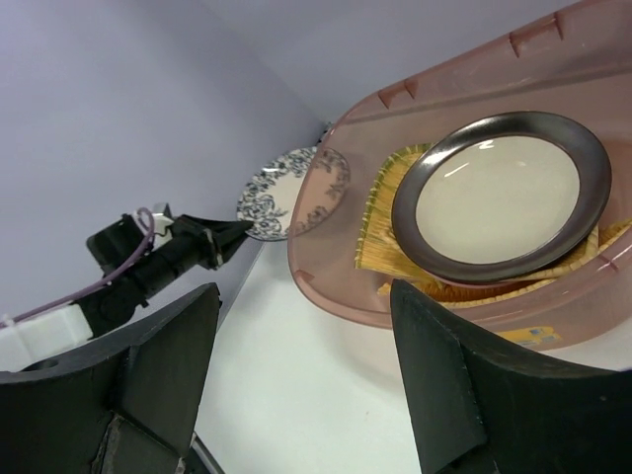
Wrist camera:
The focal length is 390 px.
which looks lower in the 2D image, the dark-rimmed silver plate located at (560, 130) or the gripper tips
the gripper tips
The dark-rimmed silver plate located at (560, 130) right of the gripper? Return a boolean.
true
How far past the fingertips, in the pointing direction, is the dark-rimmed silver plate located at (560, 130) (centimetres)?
roughly 26.3cm
